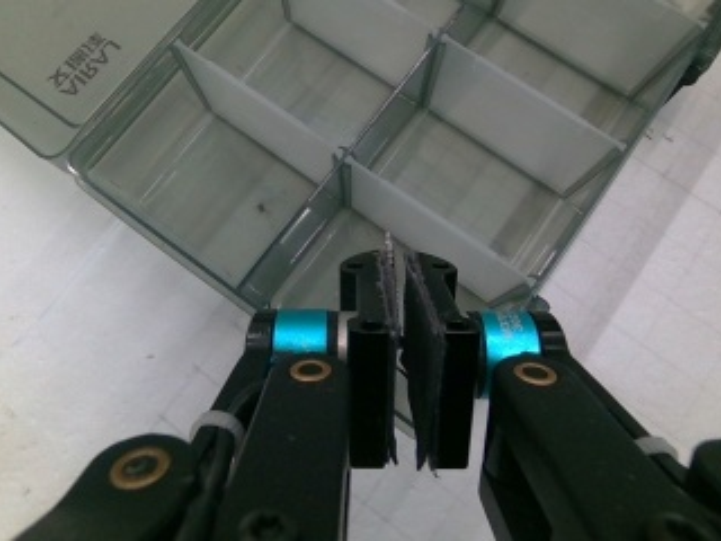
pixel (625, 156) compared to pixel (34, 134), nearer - Pixel (625, 156).
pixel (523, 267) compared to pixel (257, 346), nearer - Pixel (257, 346).
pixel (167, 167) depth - 176 mm.
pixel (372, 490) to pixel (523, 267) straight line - 91 mm.
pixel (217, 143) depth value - 179 mm.
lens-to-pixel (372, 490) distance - 156 mm.
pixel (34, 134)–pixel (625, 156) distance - 186 mm.
